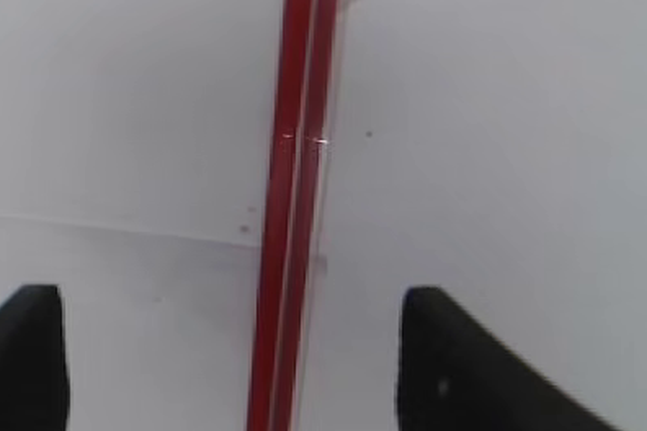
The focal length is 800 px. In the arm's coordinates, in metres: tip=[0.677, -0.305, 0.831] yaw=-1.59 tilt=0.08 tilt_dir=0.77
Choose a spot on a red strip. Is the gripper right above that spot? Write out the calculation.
Red strip: at (304, 172)
Going straight down, the gripper lands at: (247, 199)
Gap right in the picture ≈ 0.012 m
Gap up in the picture ≈ 0.006 m
Picture right, in the arm's axes = (cos(yaw), sin(yaw)) = (cos(-1.59), sin(-1.59)) = (-0.019, -1.000)
Picture up, in the arm's axes = (-sin(yaw), cos(yaw)) = (1.000, -0.019)
Move = gap right · picture right + gap up · picture up = 0.012 · (-0.019, -1.000) + 0.006 · (1.000, -0.019) = (0.006, -0.012) m
New position = tip + move = (0.677, -0.305) + (0.006, -0.012) = (0.683, -0.317) m
Distance to move = √(0.006² + (-0.012)²) = 0.013 m
Lined up (within 0.02 m)? 0.013 < 0.02, so yes
